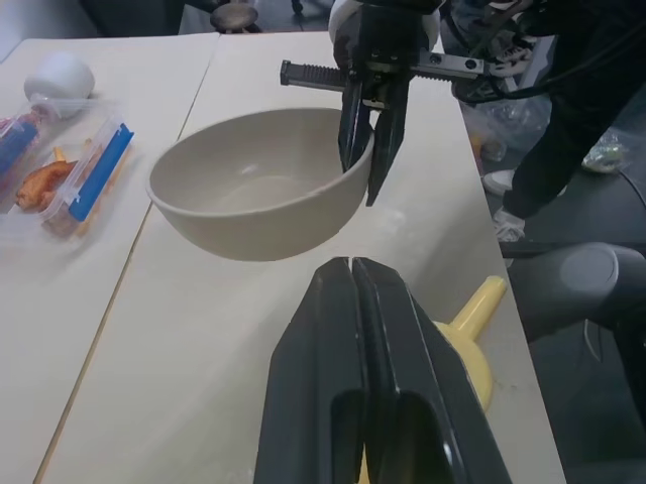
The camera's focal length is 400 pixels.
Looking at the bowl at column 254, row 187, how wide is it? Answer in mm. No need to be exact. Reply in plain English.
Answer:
The bowl at column 254, row 187 has a width of 119 millimetres.
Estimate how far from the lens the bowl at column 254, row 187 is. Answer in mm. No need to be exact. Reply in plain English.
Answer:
The z-distance from the camera to the bowl at column 254, row 187 is 278 millimetres.
